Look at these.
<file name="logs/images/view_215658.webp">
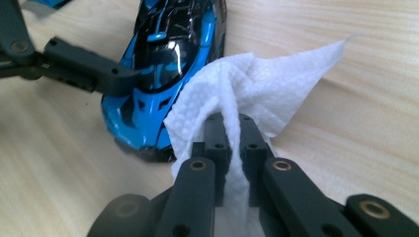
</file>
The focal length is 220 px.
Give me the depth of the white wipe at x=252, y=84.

~95 millimetres.

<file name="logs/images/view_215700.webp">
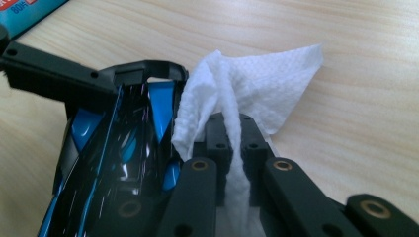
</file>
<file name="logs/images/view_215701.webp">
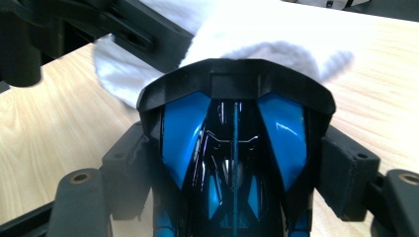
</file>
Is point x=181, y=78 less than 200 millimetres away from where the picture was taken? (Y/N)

Y.

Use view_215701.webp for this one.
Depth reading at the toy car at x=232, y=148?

~73 millimetres.

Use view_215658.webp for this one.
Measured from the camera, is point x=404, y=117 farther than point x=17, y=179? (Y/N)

N.

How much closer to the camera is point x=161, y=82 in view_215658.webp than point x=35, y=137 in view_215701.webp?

169 millimetres.

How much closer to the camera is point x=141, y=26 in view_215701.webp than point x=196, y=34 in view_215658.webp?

28 millimetres.

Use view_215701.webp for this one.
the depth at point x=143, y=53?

~106 millimetres.

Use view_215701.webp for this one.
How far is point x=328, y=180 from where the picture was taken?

~74 millimetres.

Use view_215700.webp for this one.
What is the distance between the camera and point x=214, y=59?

~95 millimetres.

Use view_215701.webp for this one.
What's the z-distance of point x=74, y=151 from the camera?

~257 millimetres.

